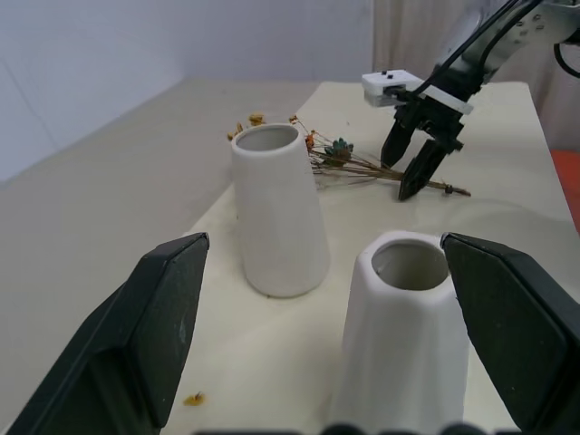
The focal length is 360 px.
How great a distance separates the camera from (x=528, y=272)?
0.235ft

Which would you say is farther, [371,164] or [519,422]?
[371,164]

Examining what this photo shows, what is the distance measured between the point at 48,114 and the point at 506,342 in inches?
28.70

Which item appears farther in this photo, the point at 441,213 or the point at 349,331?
the point at 441,213

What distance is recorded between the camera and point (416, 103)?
360 millimetres

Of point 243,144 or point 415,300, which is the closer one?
point 415,300

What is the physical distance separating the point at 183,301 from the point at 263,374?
0.668ft

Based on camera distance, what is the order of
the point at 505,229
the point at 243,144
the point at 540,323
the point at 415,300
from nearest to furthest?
the point at 540,323 < the point at 415,300 < the point at 243,144 < the point at 505,229

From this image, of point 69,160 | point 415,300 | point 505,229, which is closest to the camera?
point 415,300

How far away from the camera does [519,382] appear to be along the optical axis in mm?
70

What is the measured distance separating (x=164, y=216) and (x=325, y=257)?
22.2 cm

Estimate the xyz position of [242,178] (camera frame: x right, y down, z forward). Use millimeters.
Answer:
(-33, -29, 259)

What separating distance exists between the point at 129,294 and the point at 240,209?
0.700 feet

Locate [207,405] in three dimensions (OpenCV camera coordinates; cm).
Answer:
(-5.7, 13.1, 24.8)

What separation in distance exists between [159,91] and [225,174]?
459 millimetres

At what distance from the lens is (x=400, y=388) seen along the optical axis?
0.16 m

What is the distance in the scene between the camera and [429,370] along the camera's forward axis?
0.494 feet

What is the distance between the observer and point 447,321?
14.0 centimetres

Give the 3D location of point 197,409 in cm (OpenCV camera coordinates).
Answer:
(-6.4, 13.3, 24.7)

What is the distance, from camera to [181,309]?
0.08 m

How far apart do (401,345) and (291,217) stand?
145 mm

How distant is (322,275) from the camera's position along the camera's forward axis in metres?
0.32

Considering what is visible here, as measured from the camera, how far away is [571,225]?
344 mm
